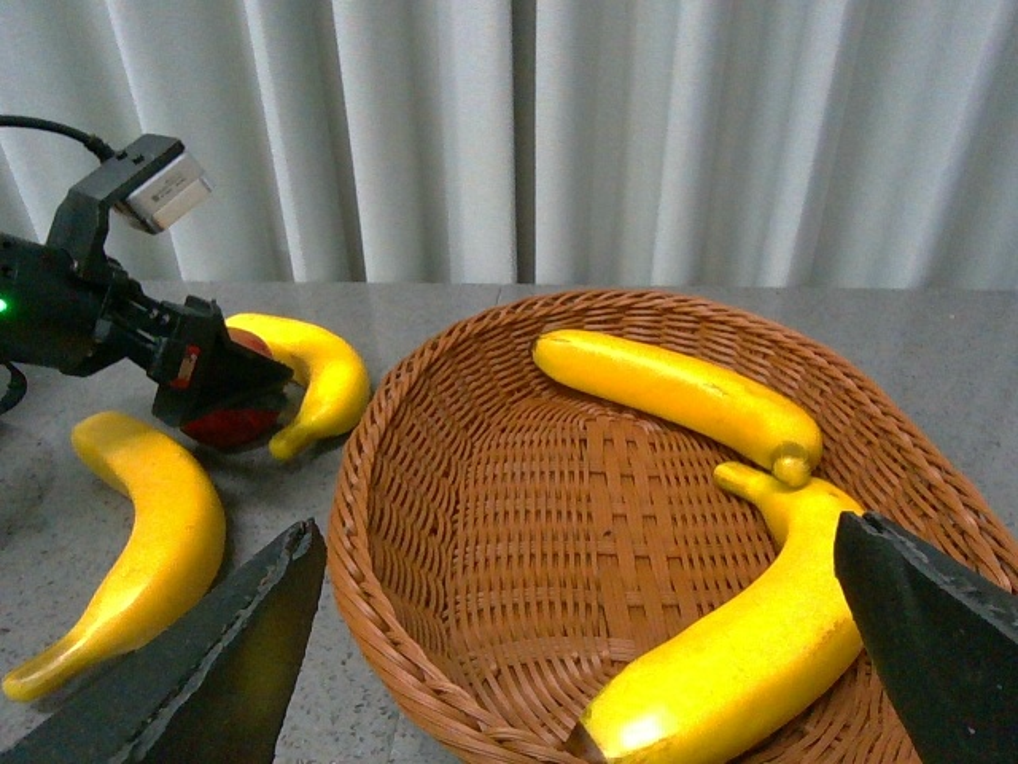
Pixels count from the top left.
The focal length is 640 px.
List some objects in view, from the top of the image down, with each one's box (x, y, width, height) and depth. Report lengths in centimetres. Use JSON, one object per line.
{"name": "brown wicker basket", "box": [329, 290, 689, 474], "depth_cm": 30.3}
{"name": "yellow banana", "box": [226, 314, 145, 146], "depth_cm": 39.2}
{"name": "yellow banana", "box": [533, 329, 289, 158], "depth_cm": 32.2}
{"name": "yellow banana", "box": [3, 412, 223, 290], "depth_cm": 26.8}
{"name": "yellow banana", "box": [566, 462, 296, 302], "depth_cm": 19.5}

